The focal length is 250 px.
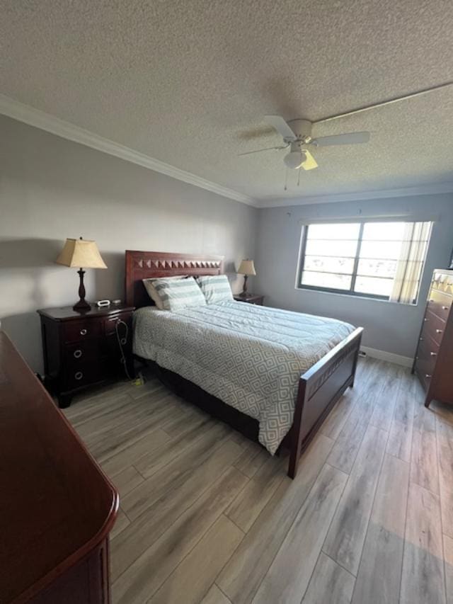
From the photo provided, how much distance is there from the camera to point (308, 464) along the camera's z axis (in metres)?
1.77

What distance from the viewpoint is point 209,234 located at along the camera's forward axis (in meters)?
3.94

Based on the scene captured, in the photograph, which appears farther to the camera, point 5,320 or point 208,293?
point 208,293

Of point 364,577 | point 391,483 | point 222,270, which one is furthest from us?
point 222,270

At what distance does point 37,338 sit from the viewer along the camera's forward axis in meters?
2.36

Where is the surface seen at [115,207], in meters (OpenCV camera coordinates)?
(-1.21, -1.02, 2.72)

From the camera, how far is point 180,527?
4.36 feet

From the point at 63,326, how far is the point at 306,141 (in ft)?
8.01

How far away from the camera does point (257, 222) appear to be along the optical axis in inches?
192

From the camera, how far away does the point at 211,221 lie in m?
3.92

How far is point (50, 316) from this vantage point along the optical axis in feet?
6.94

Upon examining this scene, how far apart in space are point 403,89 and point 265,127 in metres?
0.93

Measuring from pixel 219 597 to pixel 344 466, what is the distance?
1.11 m

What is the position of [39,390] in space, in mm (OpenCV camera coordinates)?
(-731, 345, 980)

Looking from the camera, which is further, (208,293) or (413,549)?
(208,293)

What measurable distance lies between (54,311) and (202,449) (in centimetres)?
174

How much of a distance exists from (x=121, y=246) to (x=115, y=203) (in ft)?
1.50

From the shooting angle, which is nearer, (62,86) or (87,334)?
(62,86)

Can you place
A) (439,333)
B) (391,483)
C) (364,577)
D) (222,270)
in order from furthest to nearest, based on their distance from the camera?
(222,270), (439,333), (391,483), (364,577)

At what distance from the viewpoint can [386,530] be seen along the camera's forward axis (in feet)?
4.50

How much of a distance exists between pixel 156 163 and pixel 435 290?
357 centimetres

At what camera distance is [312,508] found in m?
1.47

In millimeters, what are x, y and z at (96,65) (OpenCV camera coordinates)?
(-766, -1394, 1480)
